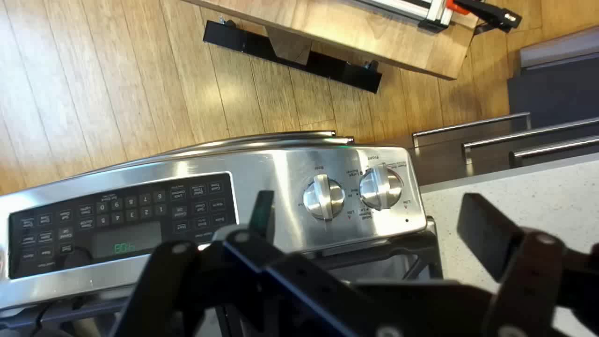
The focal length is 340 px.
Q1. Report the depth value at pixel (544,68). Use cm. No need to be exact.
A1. 126 cm

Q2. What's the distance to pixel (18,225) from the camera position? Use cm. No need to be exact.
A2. 44 cm

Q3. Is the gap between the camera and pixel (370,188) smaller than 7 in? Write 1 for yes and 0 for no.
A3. 0

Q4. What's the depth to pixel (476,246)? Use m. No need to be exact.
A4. 0.15 m

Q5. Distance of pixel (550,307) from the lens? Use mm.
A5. 81 mm

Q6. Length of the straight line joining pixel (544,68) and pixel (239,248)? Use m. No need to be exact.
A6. 1.52 m

